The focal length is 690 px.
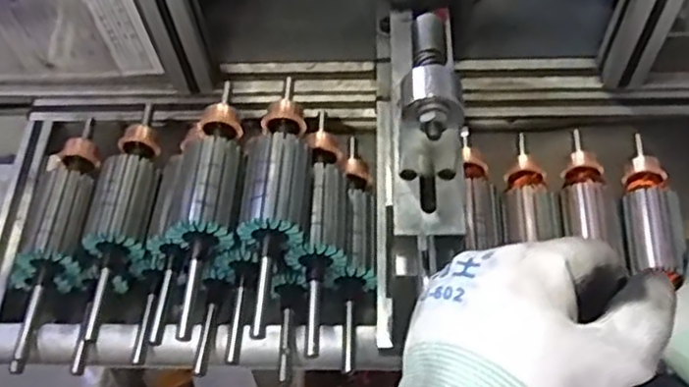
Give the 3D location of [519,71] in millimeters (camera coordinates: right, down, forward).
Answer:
(183, -128, 726)

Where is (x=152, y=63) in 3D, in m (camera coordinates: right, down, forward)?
(-0.199, -0.135, 0.720)

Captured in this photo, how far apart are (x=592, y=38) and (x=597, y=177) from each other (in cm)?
17.9

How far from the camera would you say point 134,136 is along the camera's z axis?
2.127ft

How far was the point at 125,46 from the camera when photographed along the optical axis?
69.6 centimetres

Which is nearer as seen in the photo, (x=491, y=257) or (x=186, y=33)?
(x=491, y=257)

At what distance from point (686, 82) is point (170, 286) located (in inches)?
21.52

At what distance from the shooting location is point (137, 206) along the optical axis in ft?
1.974

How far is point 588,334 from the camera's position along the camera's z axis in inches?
10.14

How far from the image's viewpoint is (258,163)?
1.824ft

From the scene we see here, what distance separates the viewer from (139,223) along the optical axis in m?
0.596

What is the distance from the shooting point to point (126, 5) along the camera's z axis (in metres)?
0.650

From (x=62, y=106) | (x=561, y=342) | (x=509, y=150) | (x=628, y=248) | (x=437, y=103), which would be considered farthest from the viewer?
(x=62, y=106)

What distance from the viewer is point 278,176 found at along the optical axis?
0.544 m

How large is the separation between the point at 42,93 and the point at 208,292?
31.9cm

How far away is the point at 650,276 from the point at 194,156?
0.385 m

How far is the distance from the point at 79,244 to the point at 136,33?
21.9cm

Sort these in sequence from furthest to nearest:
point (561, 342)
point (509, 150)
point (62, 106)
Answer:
point (62, 106)
point (509, 150)
point (561, 342)

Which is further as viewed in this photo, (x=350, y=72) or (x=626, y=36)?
(x=350, y=72)

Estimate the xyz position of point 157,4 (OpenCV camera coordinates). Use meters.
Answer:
(-0.168, -0.170, 0.625)

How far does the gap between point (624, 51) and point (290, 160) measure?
35.6 cm

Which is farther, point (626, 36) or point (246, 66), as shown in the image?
point (246, 66)

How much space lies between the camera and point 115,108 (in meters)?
0.757
